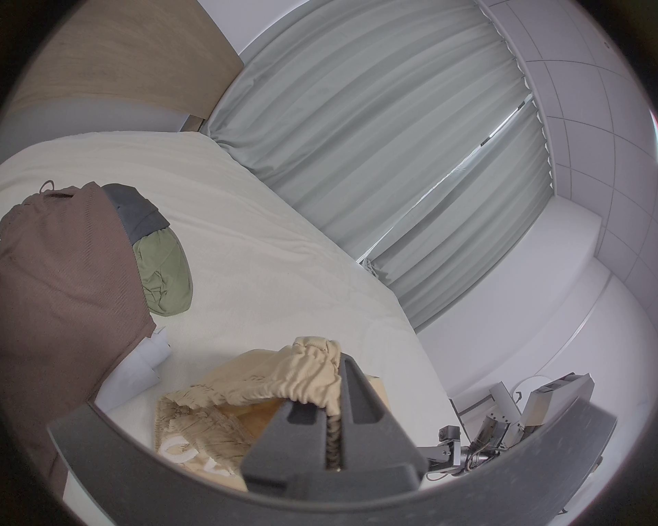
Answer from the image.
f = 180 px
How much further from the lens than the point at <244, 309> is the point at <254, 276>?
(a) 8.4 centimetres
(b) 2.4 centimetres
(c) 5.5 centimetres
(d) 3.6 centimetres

(a) 8.4 centimetres

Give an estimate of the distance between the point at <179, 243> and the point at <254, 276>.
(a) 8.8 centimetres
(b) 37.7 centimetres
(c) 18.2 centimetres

(c) 18.2 centimetres

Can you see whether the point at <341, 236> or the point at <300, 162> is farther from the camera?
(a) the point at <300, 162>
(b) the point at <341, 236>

(b) the point at <341, 236>

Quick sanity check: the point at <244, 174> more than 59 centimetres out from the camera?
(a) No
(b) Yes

(b) Yes

